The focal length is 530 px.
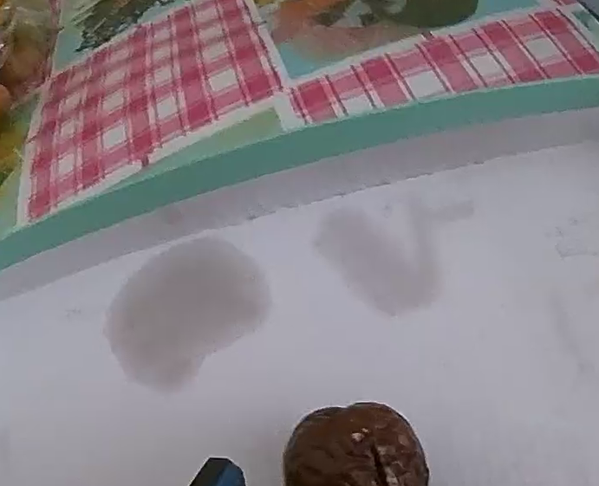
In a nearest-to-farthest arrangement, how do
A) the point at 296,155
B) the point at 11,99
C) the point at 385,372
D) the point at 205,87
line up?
the point at 385,372 < the point at 296,155 < the point at 205,87 < the point at 11,99

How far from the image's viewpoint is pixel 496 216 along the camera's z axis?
0.163 meters

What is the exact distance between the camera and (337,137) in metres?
0.166

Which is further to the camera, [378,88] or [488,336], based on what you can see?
[378,88]

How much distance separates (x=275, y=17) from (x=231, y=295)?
14.9 centimetres

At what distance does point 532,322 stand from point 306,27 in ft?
0.549

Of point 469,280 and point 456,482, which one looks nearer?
point 456,482

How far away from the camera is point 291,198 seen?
0.181 metres

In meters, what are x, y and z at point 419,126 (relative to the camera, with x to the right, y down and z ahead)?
(0.037, -0.038, 0.164)

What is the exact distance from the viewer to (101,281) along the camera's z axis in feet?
0.626

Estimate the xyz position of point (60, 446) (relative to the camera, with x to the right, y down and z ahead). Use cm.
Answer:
(-8.8, 6.6, 16.5)

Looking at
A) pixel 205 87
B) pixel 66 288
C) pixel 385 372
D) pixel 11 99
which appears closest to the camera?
pixel 385 372

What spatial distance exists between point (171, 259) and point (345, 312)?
67 millimetres

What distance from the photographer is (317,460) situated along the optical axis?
113mm

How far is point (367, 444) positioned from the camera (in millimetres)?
111

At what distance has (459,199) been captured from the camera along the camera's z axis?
0.169 metres

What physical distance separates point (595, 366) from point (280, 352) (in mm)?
94

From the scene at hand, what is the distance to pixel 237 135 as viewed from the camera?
0.672ft

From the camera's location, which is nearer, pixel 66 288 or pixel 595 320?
pixel 595 320

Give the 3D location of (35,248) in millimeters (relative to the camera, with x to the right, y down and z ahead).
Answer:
(-100, -2, 183)

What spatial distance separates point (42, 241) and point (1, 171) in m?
0.102

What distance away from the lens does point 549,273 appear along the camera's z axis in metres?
0.149

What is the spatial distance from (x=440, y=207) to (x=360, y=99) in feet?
0.188
